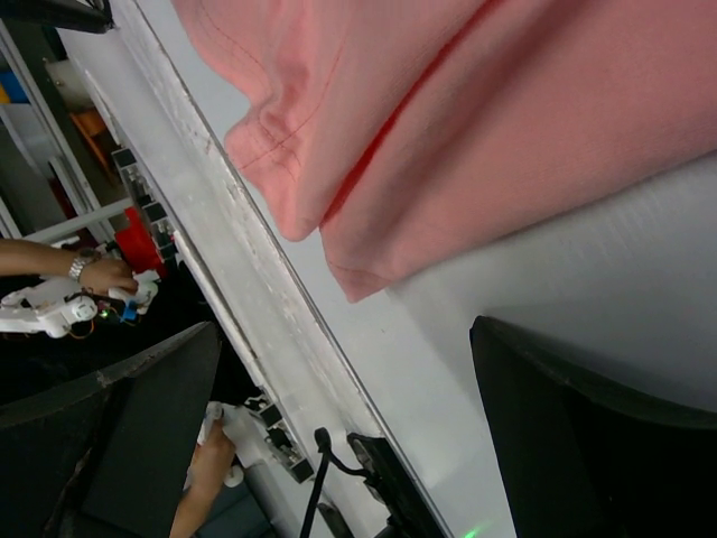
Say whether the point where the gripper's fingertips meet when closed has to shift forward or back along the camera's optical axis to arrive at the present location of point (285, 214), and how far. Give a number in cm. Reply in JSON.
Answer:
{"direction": "forward", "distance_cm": 2.4}

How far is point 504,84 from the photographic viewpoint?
8.9 cm

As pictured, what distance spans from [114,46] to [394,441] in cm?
47.4

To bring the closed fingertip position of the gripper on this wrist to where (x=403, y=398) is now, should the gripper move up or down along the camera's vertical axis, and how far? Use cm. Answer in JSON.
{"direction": "down", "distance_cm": 5.0}

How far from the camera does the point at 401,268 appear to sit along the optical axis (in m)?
0.157

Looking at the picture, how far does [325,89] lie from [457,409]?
5.55 inches

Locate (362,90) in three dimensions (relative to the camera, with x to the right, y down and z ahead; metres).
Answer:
(0.000, -0.042, 0.102)

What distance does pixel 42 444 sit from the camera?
2.65 inches

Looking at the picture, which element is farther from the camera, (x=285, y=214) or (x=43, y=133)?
(x=43, y=133)

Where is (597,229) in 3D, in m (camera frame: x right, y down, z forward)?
(0.051, -0.009, 0.095)

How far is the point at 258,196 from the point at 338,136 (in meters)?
0.181

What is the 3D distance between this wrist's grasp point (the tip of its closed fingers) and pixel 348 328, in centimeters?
11.4

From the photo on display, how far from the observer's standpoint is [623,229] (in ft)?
0.295

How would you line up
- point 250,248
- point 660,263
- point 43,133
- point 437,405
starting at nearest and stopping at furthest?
point 660,263 → point 437,405 → point 250,248 → point 43,133

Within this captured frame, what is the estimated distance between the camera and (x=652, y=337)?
0.096 meters

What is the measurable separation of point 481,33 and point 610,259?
0.055 metres

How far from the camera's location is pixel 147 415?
9.9cm

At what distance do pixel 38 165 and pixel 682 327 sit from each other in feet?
7.322

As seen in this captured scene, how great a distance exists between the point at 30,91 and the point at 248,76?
218.8cm

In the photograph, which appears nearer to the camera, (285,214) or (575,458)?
(575,458)

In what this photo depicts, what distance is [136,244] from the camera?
3.239ft

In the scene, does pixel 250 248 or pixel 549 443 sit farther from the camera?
pixel 250 248

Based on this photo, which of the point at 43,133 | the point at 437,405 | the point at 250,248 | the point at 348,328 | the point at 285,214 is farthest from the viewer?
the point at 43,133

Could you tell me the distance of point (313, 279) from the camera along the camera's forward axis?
0.899 ft

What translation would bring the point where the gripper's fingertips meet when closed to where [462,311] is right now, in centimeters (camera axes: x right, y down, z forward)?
(4.0, -0.6, 0.5)

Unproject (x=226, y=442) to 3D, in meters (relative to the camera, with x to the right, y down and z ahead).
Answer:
(-0.302, 0.383, 0.994)

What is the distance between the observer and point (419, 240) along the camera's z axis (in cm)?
13.8
